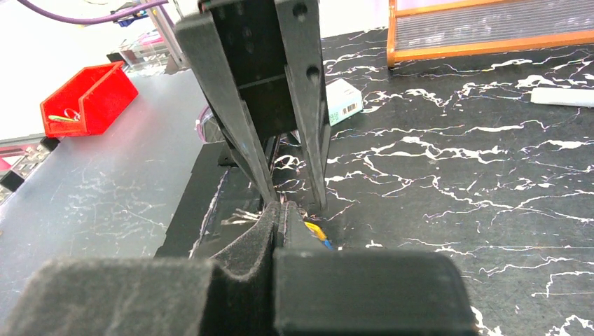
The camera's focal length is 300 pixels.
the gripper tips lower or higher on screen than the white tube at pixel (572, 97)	lower
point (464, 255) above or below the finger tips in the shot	below
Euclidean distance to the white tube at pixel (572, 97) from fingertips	414 millimeters
